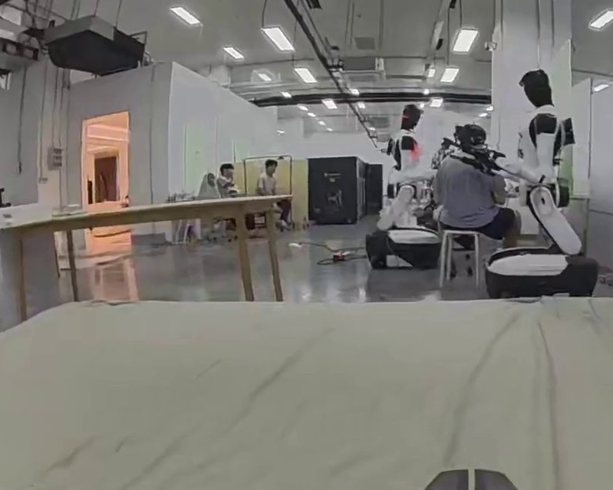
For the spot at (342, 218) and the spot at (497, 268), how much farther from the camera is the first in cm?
538 centimeters
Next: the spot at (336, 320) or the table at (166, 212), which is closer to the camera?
the spot at (336, 320)
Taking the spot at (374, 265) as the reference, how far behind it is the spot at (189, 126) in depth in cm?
344 centimeters
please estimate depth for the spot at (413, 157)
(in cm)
378 centimeters
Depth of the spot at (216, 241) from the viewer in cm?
701 centimeters
